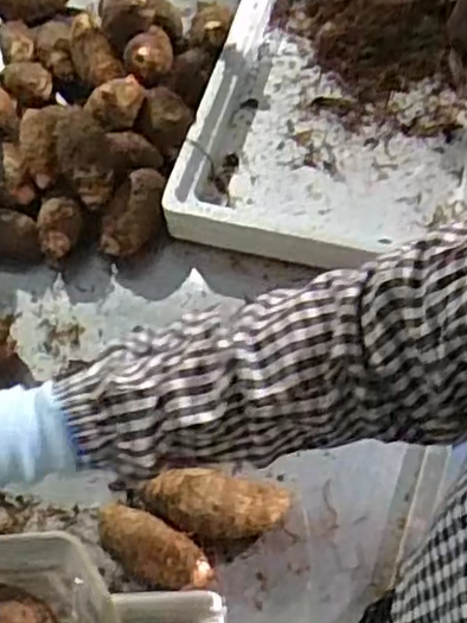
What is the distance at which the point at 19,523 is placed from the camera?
648 mm

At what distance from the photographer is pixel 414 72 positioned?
0.876m

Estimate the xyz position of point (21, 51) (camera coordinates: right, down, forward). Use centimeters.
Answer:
(-24.7, -30.2, 93.4)

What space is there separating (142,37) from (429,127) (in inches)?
12.24

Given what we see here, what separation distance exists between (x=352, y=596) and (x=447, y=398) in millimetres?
272

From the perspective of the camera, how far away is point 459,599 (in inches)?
12.32

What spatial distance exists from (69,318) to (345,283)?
39.7 cm

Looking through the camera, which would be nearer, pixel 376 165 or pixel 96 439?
pixel 96 439

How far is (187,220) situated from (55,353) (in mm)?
178

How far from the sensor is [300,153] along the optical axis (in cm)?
82.8

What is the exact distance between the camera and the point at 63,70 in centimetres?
91.0

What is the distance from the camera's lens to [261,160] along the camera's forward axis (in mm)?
832

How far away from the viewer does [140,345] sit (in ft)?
1.586

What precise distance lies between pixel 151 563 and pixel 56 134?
1.382 ft

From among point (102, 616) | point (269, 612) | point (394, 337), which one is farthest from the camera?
point (269, 612)

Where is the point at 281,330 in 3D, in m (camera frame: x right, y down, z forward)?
(0.026, 0.011, 0.435)

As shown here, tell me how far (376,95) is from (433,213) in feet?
0.552

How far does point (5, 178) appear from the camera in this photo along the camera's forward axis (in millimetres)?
798

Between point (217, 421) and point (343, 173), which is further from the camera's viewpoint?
point (343, 173)

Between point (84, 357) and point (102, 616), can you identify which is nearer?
point (102, 616)

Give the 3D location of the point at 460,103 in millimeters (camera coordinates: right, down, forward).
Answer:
(235, -214, 831)

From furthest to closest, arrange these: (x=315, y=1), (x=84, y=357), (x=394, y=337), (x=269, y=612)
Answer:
(x=315, y=1) > (x=84, y=357) > (x=269, y=612) > (x=394, y=337)

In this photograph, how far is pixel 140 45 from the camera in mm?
830
